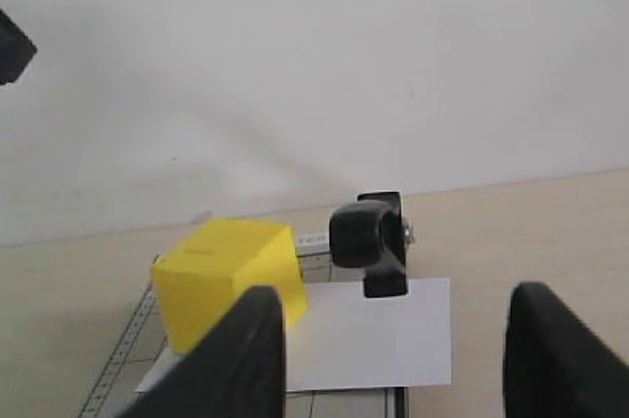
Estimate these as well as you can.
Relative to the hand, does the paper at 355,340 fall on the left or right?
Left.
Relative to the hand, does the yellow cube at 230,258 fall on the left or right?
Left.
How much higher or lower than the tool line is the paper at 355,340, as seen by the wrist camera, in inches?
Down by 8.1 inches.
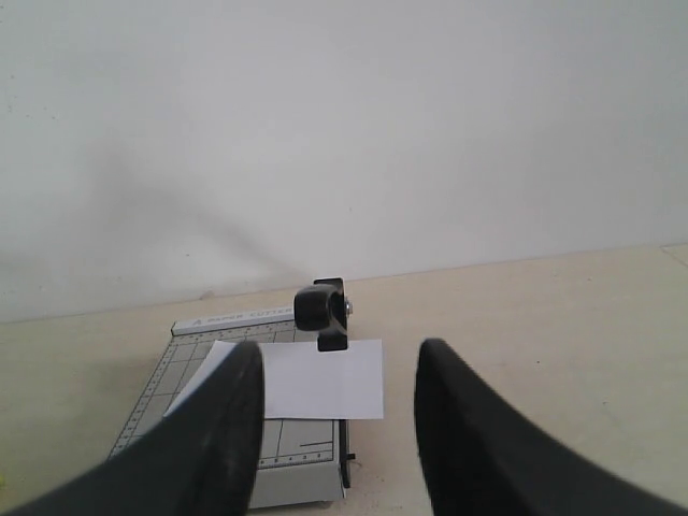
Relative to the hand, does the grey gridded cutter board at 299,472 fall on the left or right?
Left.
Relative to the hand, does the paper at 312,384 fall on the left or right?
Left.
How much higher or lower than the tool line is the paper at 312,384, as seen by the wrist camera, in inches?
Down by 8.1 inches.
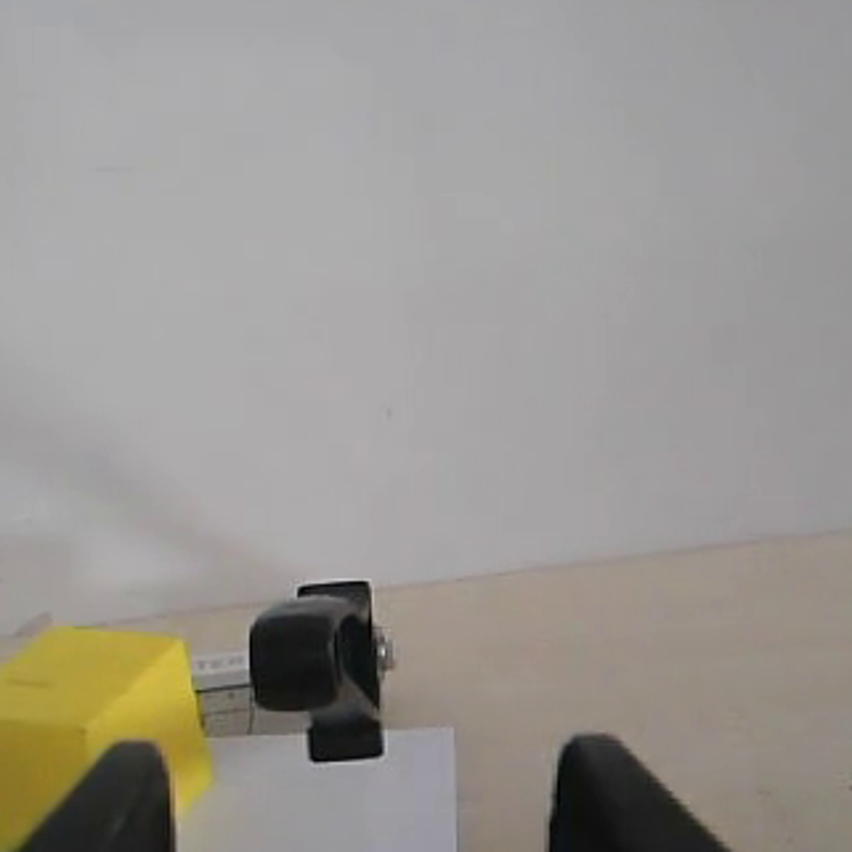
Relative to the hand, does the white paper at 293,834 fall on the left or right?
Left.
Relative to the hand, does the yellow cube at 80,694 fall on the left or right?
Left.
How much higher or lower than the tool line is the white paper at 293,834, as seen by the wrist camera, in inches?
Down by 8.1 inches.
